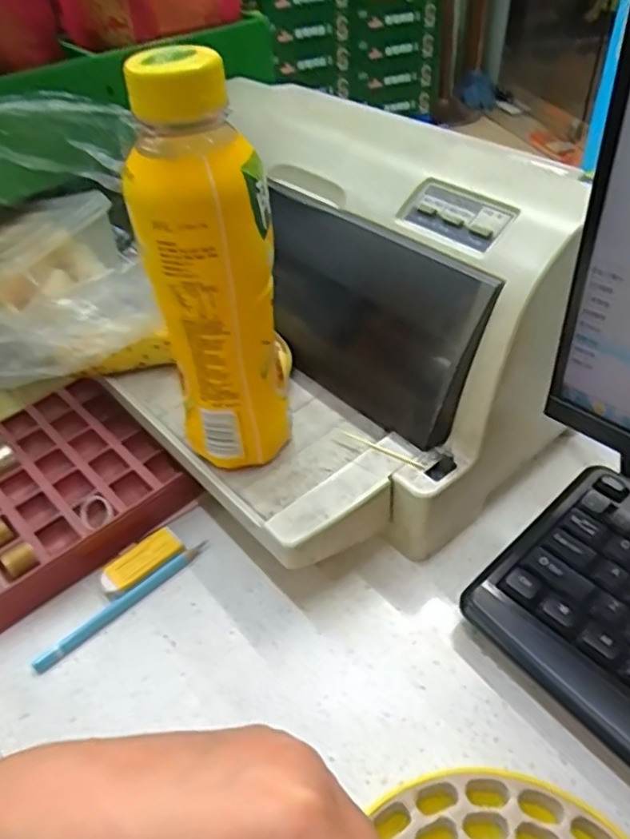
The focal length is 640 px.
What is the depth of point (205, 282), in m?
0.299
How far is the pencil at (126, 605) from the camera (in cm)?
37.5
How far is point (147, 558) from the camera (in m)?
0.391
